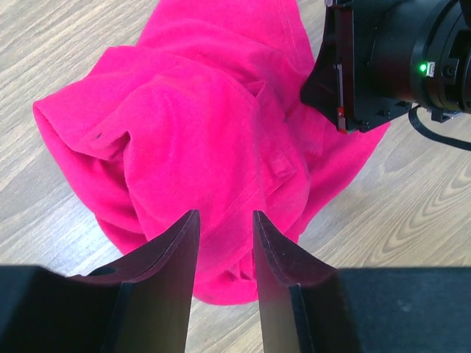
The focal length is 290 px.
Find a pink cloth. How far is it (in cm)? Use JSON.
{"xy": [187, 119], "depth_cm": 19.1}
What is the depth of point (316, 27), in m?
0.288
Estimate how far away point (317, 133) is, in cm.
27.6
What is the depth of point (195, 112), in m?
0.191
